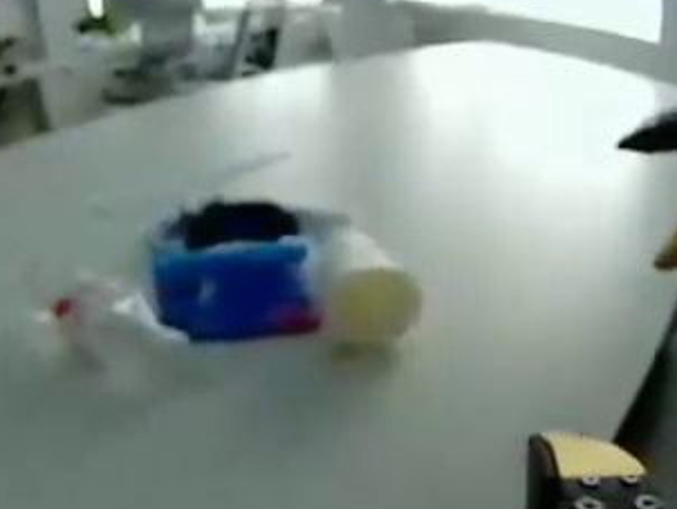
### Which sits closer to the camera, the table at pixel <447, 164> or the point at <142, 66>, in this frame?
the table at pixel <447, 164>

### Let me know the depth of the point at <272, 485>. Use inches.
9.8 inches

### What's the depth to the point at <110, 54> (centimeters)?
274.1 centimeters

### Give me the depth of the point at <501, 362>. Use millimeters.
332 millimeters

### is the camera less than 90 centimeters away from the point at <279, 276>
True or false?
true

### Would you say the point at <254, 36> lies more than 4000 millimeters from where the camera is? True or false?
false

